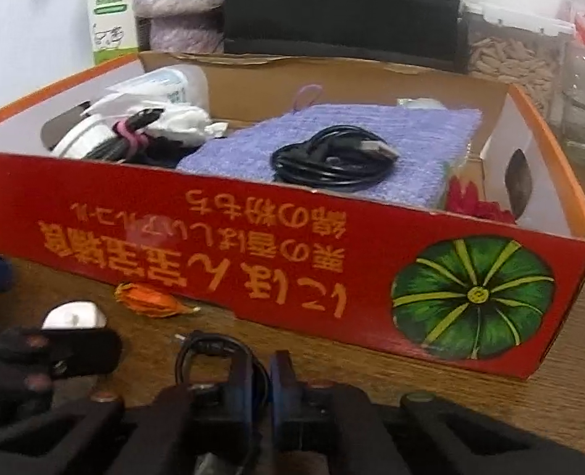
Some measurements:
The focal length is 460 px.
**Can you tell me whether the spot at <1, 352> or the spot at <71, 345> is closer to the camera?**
The spot at <1, 352>

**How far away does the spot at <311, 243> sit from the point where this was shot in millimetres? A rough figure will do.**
~161 mm

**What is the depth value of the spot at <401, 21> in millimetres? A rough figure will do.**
~412 mm

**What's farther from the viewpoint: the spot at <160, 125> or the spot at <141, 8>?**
The spot at <141, 8>

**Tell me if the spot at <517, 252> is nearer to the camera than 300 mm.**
Yes

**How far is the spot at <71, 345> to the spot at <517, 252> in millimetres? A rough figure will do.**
~152 mm

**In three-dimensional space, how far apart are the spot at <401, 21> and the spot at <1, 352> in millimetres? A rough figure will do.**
~437 mm

